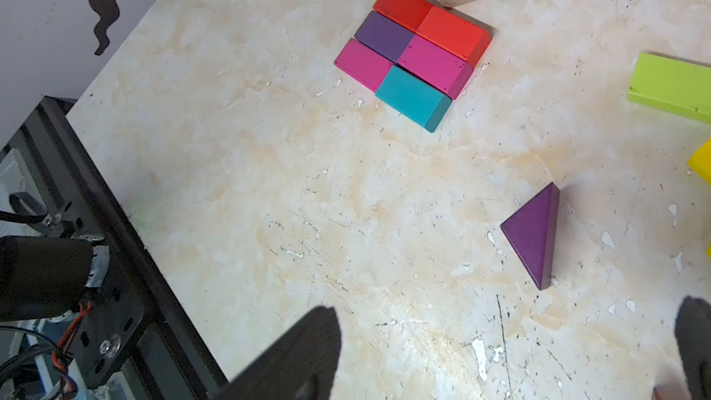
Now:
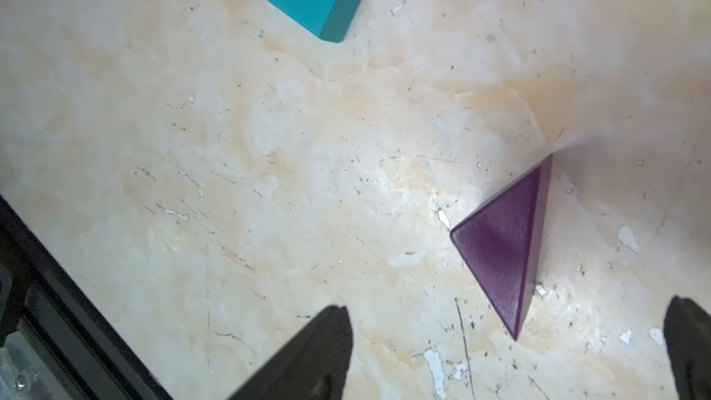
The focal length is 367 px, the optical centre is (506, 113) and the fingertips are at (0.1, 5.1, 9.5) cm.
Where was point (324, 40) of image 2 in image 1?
[425, 130]
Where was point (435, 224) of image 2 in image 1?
[485, 242]
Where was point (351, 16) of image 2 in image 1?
[441, 117]
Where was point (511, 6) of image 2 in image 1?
[534, 110]
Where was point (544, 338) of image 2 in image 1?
[558, 317]
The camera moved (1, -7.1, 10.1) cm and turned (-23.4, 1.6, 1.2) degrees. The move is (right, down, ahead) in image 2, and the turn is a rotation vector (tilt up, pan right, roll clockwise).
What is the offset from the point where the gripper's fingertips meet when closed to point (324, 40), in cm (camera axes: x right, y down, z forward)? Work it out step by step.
Same point in image 1: (425, 130)
Lens distortion: small
Without the rotation = (425, 130) rotated by (23.4, -1.6, -1.2) degrees = (407, -24)
Parallax in x = 407 - 324 = 83 px
Pixels from centre = 407 - 506 = -99 px
Depth = (focal length * move right - pixels from centre * move ahead) / parallax = (367 * 1 - (-99) * 10.1) / 83 = (367 - (-999.9)) / 83 = 1366.9 / 83 = 16.5 cm
Right of the camera ~ -8.1 cm
Down from the camera ~ -3.0 cm
From the fingertips = (right, down, depth) - fingertips = (-8.1, -3.0, 16.5) - (0.1, 5.1, 9.5) = (-8.2, -8.1, 7.0) cm
Between the fingers? no
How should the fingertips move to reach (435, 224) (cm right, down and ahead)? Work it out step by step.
Same point in image 1: (485, 242)
Lens distortion: small
Without the rotation = (485, 242) rotated by (23.4, -1.6, -1.2) degrees = (477, 88)
Parallax in y = 88 - 224 = -136 px
Pixels from centre = 88 - 113 = -25 px
Depth = (focal length * move down - pixels from centre * move ahead) / parallax = (367 * (-7.1) - (-25) * 10.1) / (-136) = (-2605.7 - (-252.5)) / (-136) = -2353.2 / (-136) = 17.3 cm
Right of the camera ~ -3.3 cm
Down from the camera ~ 4.9 cm
From the fingertips = (right, down, depth) - fingertips = (-3.3, 4.9, 17.3) - (0.1, 5.1, 9.5) = (-3.4, -0.2, 7.8) cm
Between the fingers? no
